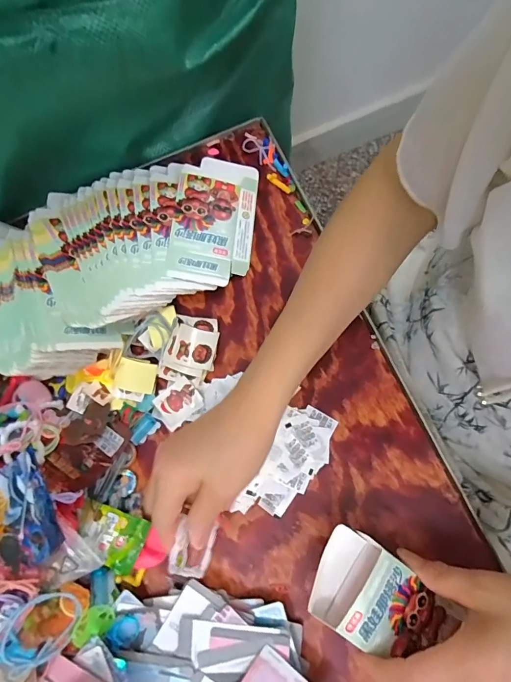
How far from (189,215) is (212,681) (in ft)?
1.341

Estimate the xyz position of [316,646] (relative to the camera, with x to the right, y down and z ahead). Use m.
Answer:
(0.050, 0.254, 0.328)

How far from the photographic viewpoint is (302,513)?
35.1 cm

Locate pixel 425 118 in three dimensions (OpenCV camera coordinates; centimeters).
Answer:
(11.5, -15.0, 26.7)

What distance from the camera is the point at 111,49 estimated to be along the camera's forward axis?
27.1 centimetres

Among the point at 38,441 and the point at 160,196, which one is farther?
the point at 160,196

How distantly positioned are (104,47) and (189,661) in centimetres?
46.1

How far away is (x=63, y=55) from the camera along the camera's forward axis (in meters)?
0.261

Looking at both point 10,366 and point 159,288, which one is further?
point 159,288

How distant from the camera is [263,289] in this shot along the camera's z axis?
1.332 ft

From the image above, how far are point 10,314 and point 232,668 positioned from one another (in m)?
0.343

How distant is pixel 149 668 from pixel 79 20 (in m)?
0.471

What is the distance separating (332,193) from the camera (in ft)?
3.596

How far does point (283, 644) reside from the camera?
310 millimetres

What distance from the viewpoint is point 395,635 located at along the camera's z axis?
0.284 m

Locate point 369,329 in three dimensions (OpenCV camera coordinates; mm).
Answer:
(111, -11, 384)

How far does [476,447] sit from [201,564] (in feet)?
0.886

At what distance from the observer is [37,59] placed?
25.7cm

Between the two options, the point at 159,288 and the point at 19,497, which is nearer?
the point at 19,497

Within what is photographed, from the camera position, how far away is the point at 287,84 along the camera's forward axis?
47.7 centimetres

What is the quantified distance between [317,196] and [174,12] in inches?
33.65
